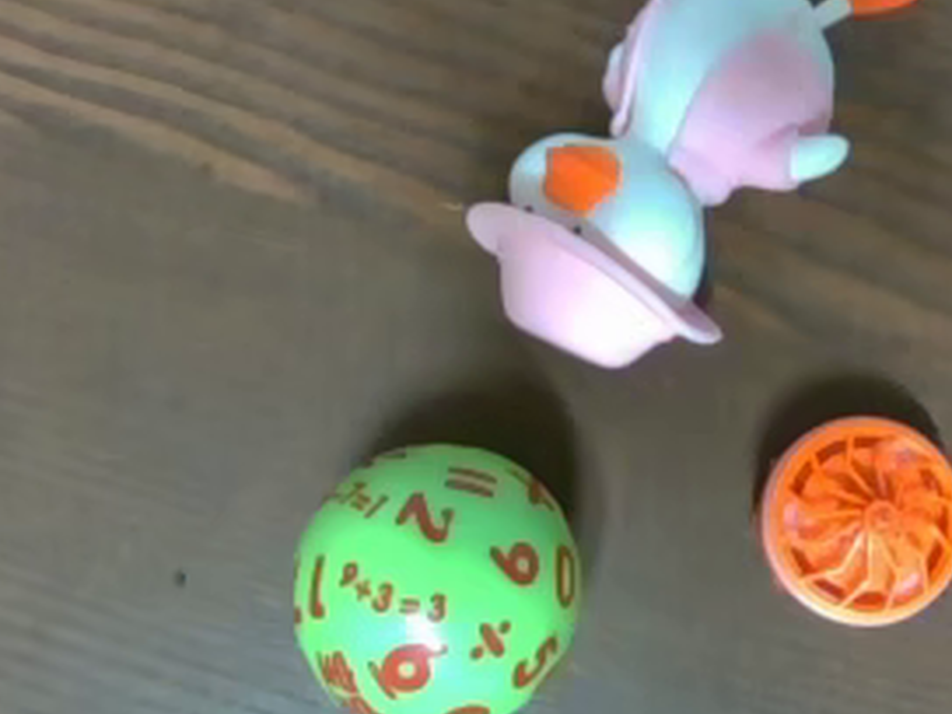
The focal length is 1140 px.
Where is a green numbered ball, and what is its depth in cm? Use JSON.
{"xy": [439, 568], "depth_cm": 23.1}
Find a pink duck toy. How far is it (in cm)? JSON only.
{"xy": [719, 64], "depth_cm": 26.7}
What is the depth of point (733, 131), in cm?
26.8
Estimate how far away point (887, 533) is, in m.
0.278
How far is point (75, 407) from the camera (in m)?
0.292
